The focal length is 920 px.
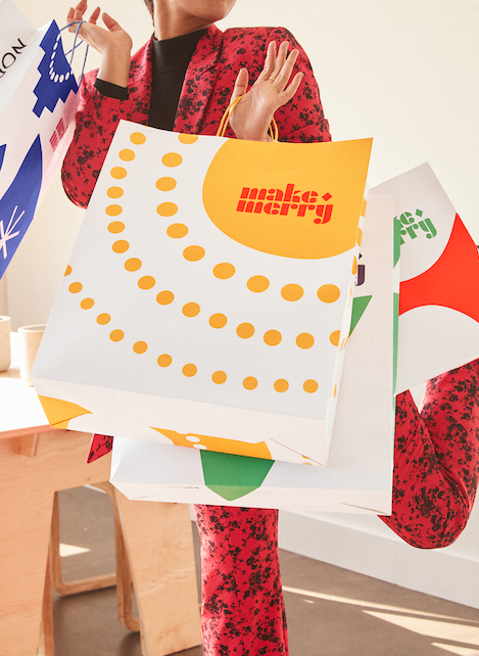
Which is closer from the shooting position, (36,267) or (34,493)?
(34,493)

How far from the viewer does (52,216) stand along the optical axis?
3920 mm

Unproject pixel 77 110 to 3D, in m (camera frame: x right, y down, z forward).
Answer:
(-0.23, -0.30, 1.30)

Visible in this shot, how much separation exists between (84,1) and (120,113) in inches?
6.1

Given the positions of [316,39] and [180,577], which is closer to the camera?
[180,577]

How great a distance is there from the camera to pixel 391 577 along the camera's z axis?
8.80ft

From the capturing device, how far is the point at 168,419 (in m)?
0.89

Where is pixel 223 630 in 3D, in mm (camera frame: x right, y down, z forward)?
(-24, 437, 1330)

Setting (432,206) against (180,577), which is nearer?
(432,206)

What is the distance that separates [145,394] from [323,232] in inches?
9.3

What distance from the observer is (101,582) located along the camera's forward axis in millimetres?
2661

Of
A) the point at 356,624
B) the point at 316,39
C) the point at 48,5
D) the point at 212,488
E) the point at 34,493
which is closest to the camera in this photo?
the point at 212,488

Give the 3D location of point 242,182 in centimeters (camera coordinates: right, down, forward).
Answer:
(0, -15, 96)

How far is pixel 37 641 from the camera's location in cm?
202

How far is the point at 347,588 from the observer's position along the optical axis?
264cm

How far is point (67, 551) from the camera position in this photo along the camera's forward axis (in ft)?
9.67

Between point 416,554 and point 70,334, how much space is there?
1.94m

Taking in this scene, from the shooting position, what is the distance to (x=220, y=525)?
1.30 m

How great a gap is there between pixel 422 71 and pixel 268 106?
1589 millimetres

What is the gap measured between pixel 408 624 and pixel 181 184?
5.74 feet

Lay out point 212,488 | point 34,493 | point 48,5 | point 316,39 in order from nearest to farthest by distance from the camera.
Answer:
point 212,488
point 34,493
point 316,39
point 48,5

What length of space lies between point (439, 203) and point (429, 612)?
1.67 meters

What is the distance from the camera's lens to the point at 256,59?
1.30 meters
